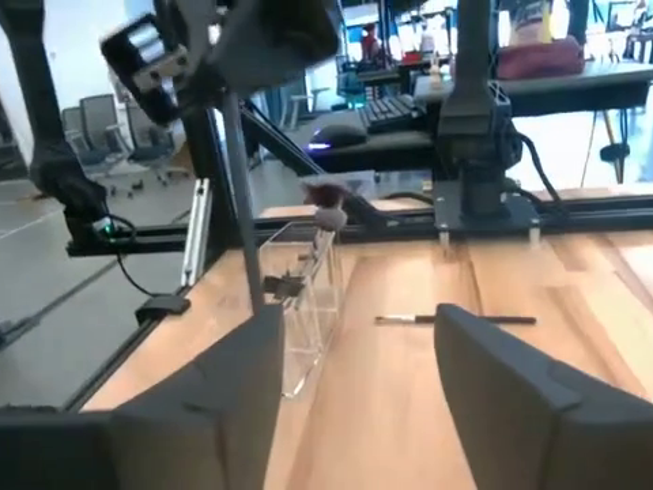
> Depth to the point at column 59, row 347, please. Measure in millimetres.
1945 mm
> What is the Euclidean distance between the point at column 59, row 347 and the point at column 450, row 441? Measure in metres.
2.121 m
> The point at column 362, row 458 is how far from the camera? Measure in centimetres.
28.3 cm
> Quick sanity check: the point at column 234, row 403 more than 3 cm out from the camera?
Yes
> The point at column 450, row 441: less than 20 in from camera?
Yes
